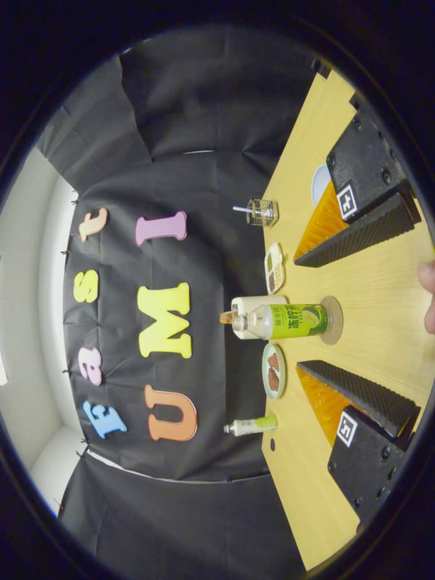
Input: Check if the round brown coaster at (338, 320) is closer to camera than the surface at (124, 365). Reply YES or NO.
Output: YES
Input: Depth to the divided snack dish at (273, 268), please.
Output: roughly 0.610 m
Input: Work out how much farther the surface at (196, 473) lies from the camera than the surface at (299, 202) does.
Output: roughly 0.238 m
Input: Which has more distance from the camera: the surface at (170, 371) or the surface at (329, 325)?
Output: the surface at (170, 371)
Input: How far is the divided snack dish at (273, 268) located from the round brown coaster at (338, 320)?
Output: roughly 0.358 m
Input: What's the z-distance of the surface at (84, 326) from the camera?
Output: roughly 0.847 m
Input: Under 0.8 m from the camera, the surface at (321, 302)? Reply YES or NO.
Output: YES
